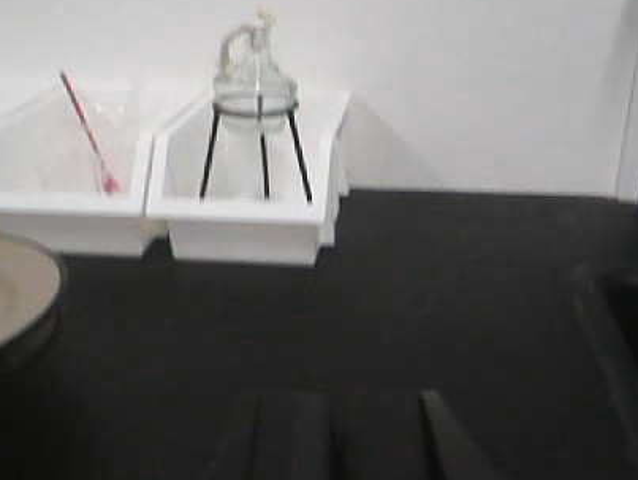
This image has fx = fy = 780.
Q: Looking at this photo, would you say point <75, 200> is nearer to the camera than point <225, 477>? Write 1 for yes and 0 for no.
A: 0
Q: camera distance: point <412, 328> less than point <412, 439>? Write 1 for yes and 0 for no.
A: 0
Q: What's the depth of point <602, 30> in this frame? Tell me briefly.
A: The depth of point <602, 30> is 79.5 cm.
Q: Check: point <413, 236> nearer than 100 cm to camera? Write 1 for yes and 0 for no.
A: 1
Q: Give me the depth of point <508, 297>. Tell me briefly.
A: Point <508, 297> lies at roughly 64.5 cm from the camera.
